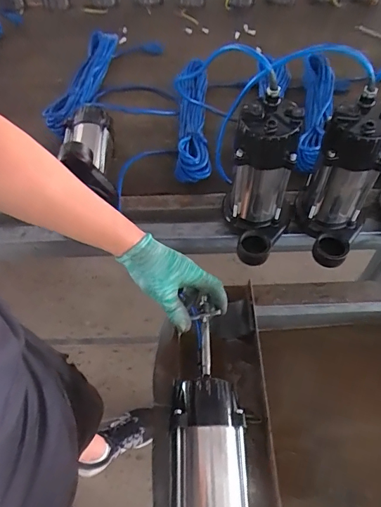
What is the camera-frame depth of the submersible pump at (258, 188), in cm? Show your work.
Opposite edges: (273, 93), (248, 265)
Actual size parallel to the image plane ~ 27.8 cm
Size in pixels = sqrt((273 - 248)**2 + (265 - 93)**2) = 174 px
Focal length ~ 410 px
Distance from the camera = focal length * actual size / size in pixels = 410 * 27.8 / 174 = 65.5 cm
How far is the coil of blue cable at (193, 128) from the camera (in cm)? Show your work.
Opposite edges: (192, 59), (193, 182)
Actual size parallel to the image plane ~ 26.7 cm
Size in pixels = sqrt((193 - 192)**2 + (182 - 59)**2) = 123 px
Distance from the camera = focal length * actual size / size in pixels = 410 * 26.7 / 123 = 89.0 cm
